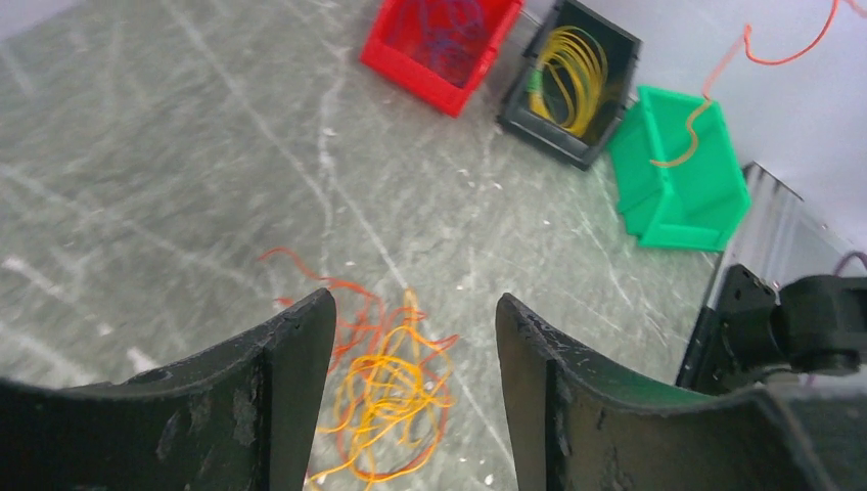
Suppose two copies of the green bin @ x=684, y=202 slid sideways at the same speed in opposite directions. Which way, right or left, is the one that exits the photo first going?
Right

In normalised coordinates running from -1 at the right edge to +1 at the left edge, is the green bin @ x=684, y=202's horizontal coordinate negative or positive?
Negative

